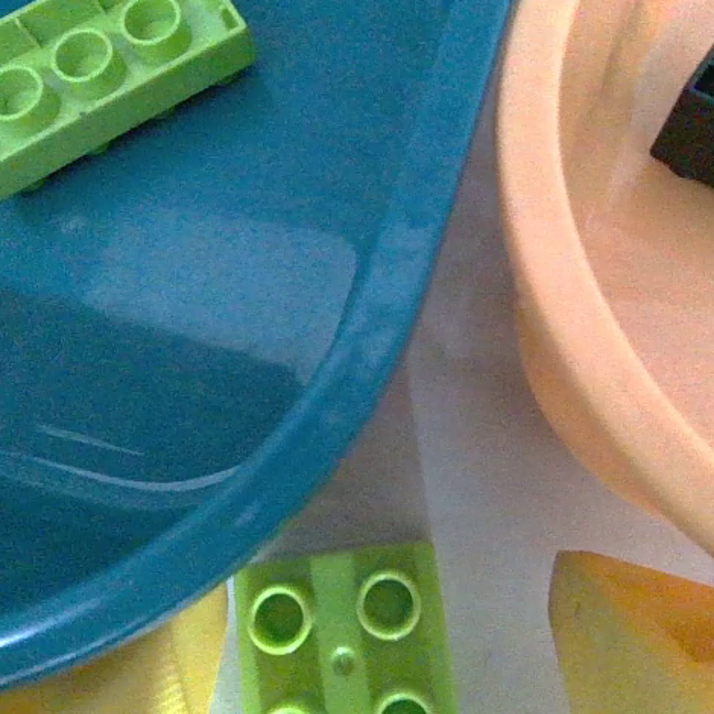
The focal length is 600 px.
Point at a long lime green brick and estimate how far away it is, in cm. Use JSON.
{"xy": [341, 631], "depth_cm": 10.5}
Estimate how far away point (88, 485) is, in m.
0.112
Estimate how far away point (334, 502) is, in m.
0.113
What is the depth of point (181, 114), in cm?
13.3
